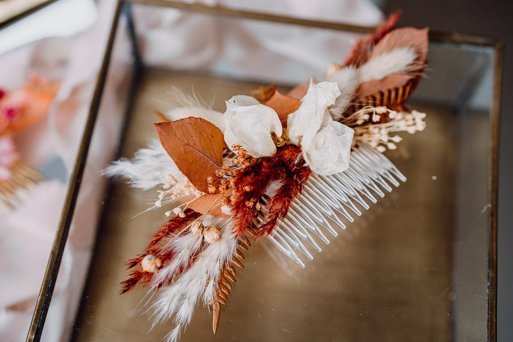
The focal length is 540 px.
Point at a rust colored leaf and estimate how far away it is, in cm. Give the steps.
Pixel: (193, 147)
Edge pixels: (174, 121), (212, 175)
Span in pixels = √((212 - 174)² + (175 - 121)²) = 66 px
Real span ≈ 2.5 cm
Depth = focal length · real span / span in pixels = 540 · 2.5 / 66 = 20.5 cm
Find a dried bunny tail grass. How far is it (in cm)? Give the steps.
Pixel: (146, 166)
Edge pixels: (101, 172), (175, 165)
Span in pixels = √((175 - 101)² + (172 - 165)²) = 74 px
Real span ≈ 3.2 cm
Depth = focal length · real span / span in pixels = 540 · 3.2 / 74 = 23.4 cm
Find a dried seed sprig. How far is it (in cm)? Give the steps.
Pixel: (383, 126)
Edge pixels: (344, 124), (424, 123)
Span in pixels = √((424 - 344)² + (124 - 123)²) = 80 px
Real span ≈ 3.6 cm
Depth = focal length · real span / span in pixels = 540 · 3.6 / 80 = 24.3 cm
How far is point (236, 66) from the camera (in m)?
0.30
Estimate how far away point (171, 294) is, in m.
0.21
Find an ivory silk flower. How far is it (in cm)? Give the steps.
Pixel: (320, 130)
Edge pixels: (310, 80), (329, 174)
Span in pixels = √((329 - 310)² + (174 - 80)²) = 96 px
Real span ≈ 3.9 cm
Depth = focal length · real span / span in pixels = 540 · 3.9 / 96 = 21.9 cm
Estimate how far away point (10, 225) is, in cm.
30.1
